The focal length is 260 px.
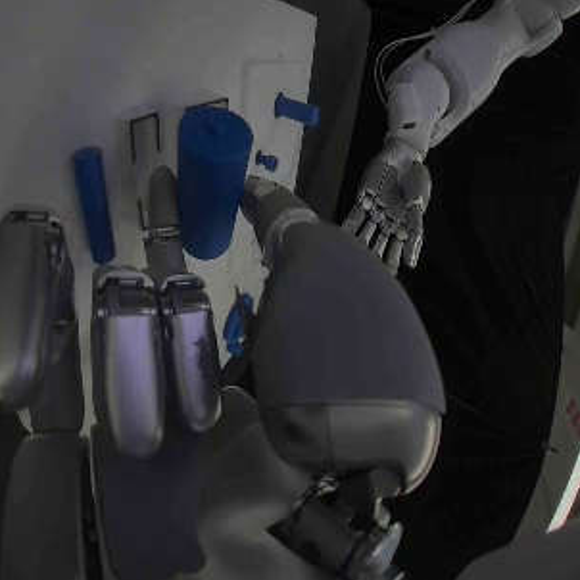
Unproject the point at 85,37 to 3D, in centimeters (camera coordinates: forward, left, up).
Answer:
(6.7, 8.8, 9.2)

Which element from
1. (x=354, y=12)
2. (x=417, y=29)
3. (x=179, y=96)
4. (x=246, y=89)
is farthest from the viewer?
(x=417, y=29)

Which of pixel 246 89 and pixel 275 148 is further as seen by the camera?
pixel 275 148

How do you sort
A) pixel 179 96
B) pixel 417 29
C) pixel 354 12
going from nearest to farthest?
pixel 179 96 → pixel 354 12 → pixel 417 29

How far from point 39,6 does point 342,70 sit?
0.502 meters

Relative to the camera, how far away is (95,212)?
9.9 cm

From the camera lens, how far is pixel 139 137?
0.110 m

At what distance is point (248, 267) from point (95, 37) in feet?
0.879

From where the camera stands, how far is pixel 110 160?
0.107m

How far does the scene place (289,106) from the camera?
0.756 ft

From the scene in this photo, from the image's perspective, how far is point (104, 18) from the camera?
2.78 inches

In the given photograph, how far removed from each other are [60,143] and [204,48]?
0.109 m

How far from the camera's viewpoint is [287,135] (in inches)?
11.31

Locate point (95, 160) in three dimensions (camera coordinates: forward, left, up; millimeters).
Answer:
(87, 86, 46)

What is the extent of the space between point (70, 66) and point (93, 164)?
4.1cm

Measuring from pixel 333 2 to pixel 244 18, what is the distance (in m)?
0.246

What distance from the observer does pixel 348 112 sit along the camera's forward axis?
1.818ft

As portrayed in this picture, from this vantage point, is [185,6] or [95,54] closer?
[95,54]

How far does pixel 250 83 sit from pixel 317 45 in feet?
0.608

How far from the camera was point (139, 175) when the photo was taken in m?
0.120

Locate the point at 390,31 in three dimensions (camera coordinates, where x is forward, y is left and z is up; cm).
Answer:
(97.9, -56.1, 95.6)

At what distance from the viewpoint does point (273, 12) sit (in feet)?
0.608

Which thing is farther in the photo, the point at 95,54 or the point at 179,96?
the point at 179,96
